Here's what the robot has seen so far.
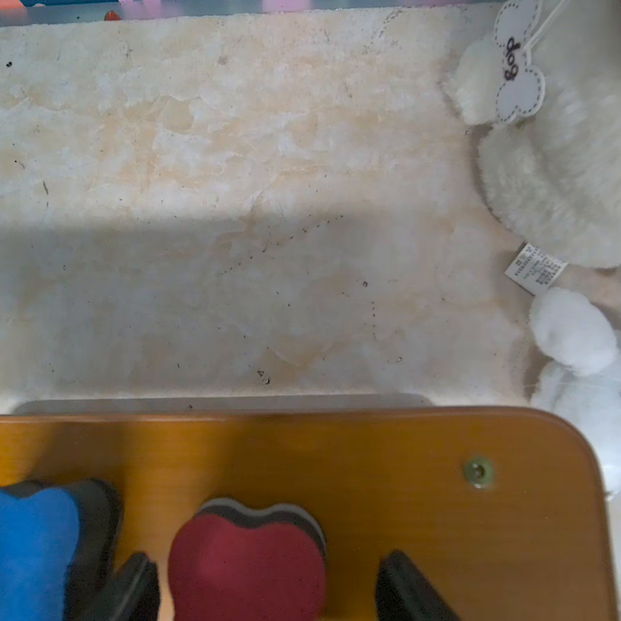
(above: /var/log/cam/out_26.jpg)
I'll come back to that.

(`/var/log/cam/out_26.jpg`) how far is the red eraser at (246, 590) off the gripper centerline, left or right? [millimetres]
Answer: left: 2mm
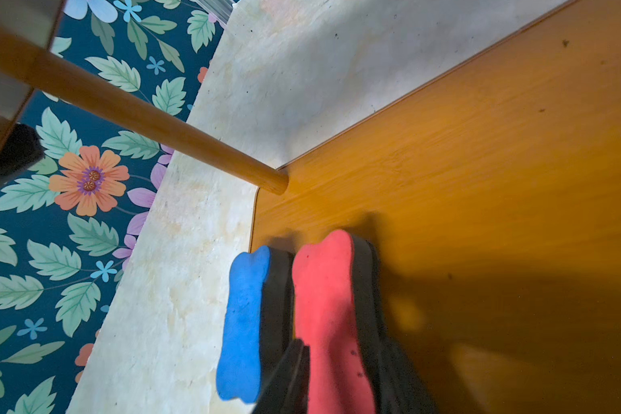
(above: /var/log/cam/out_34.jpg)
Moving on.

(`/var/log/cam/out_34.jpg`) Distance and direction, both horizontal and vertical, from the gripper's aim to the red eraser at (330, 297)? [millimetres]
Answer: left: 2mm; up: 5mm
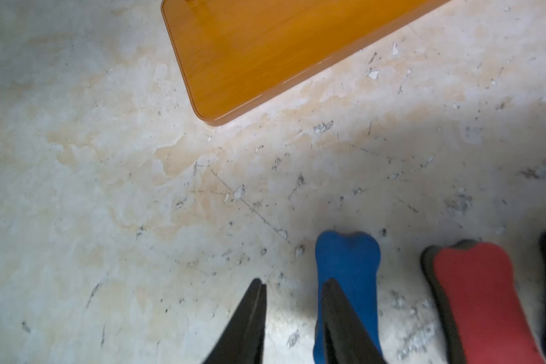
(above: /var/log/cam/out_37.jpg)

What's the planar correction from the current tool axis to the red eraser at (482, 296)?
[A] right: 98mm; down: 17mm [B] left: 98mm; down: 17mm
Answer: A
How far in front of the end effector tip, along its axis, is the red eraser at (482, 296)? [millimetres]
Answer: 9mm
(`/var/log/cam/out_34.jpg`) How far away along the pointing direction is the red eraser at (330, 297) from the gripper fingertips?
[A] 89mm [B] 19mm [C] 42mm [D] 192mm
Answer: B
